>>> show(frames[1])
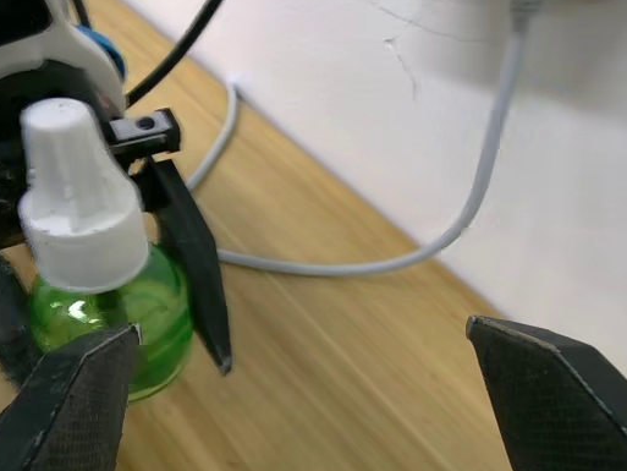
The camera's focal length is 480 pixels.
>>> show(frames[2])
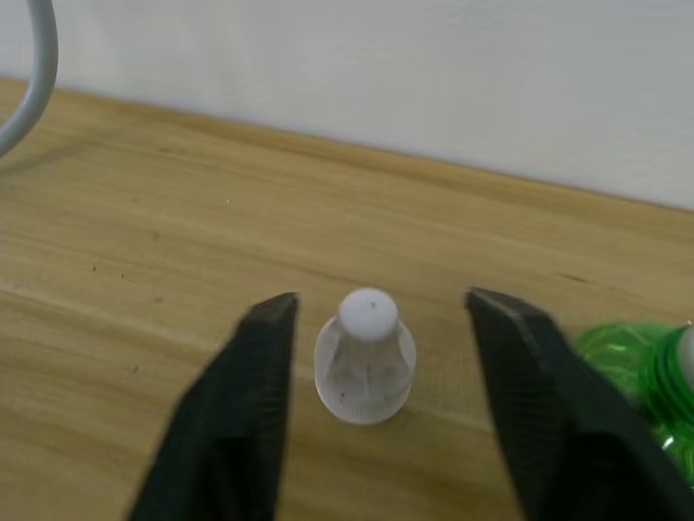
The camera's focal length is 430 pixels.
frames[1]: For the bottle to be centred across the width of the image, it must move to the right.
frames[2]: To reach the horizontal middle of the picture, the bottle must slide left.
